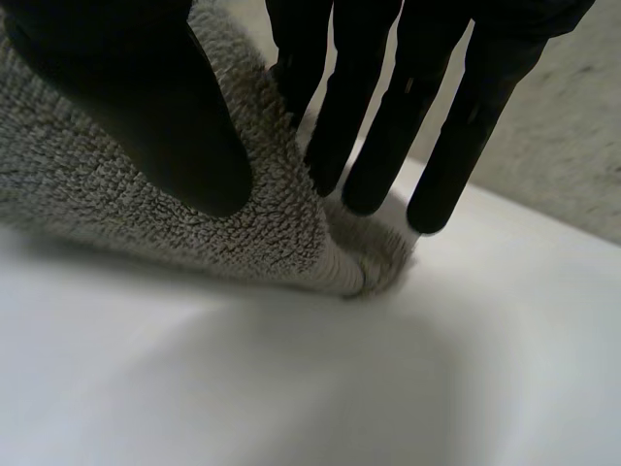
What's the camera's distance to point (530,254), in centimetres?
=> 30.0 centimetres.
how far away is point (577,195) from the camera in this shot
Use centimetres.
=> 45.0 centimetres.
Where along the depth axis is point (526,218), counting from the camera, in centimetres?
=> 42.4 centimetres.
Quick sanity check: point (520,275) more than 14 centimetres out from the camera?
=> Yes.
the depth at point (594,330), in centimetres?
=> 20.9 centimetres.
